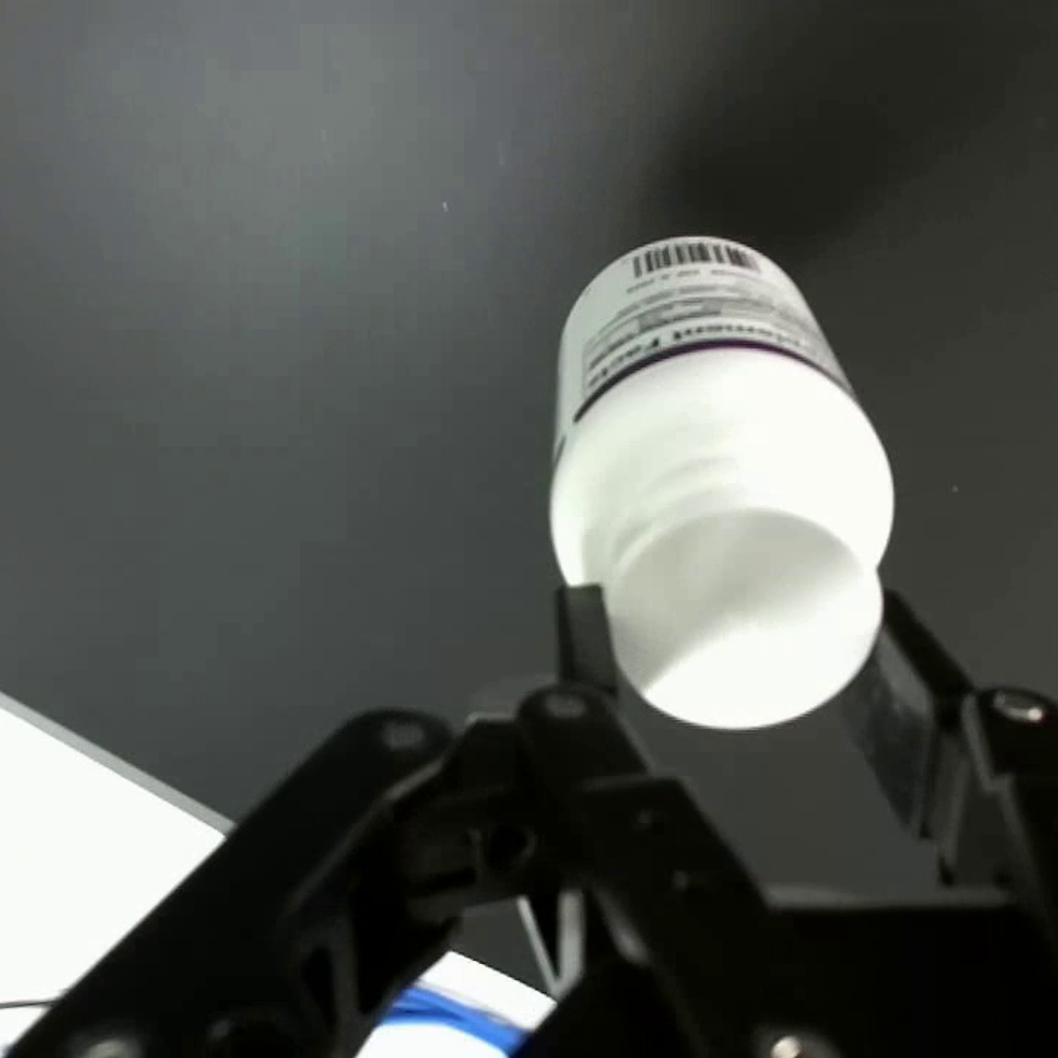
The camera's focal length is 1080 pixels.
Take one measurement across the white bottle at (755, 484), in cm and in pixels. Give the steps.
Physical size: about 5.4 cm
Opposite edges: (554, 473), (891, 493)
Size in the image = sqrt((891 - 554)^2 + (493 - 473)^2) = 338 px
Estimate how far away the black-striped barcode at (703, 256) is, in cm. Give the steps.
Physical size: about 2.6 cm
Opposite edges: (632, 260), (752, 254)
Size in the image = sqrt((752 - 632)^2 + (260 - 254)^2) = 120 px
Depth = focal length * physical size / size in the image = 1080 * 2.6 / 120 = 23.4 cm
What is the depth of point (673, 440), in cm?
16.4
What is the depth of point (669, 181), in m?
0.30
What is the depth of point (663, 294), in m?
0.20
